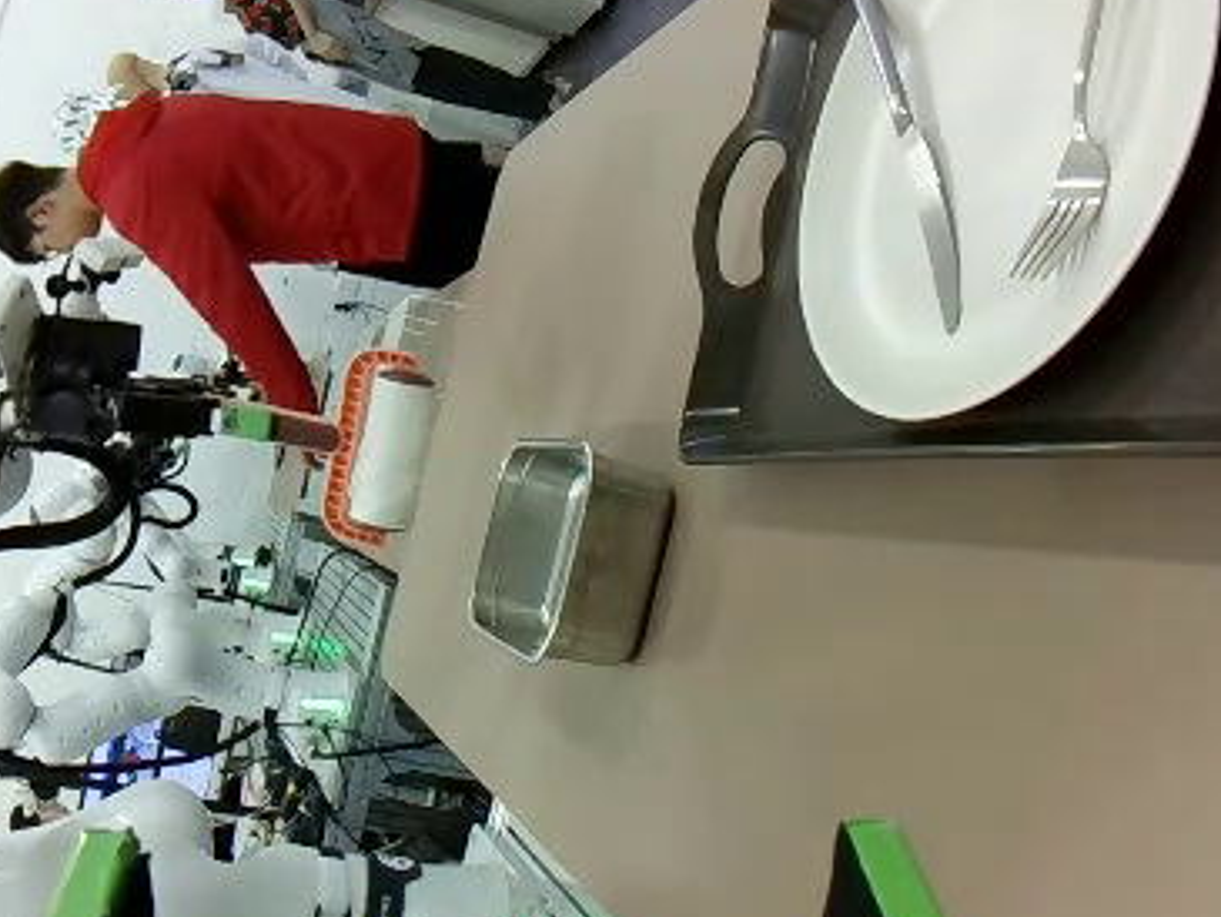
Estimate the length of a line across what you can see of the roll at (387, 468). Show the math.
Actual size: about 10.7 cm
Edges: (375, 523), (410, 370)
Size in the image = sqrt((410 - 375)^2 + (523 - 370)^2) = 157 px
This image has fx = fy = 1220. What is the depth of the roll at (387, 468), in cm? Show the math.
Depth = focal length * actual size / size in the image = 1220 * 10.7 / 157 = 83.1 cm
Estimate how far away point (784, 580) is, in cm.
54.6
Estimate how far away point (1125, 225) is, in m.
0.343
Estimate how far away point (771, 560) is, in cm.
55.9
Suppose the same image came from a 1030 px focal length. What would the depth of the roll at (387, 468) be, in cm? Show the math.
Depth = focal length * actual size / size in the image = 1030 * 10.7 / 157 = 70.2 cm
